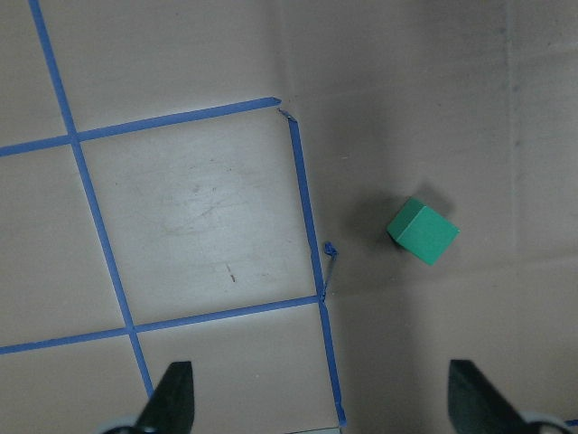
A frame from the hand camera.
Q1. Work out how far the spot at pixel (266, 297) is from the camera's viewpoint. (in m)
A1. 0.509 metres

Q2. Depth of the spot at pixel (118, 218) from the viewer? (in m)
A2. 0.480 metres

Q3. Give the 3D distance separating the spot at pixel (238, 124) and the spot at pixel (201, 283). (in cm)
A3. 19.3 centimetres

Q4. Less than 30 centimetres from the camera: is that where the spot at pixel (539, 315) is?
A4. No

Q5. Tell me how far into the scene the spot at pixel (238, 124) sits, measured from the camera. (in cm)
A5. 45.5 centimetres

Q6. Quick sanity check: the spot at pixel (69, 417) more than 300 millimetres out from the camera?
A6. Yes

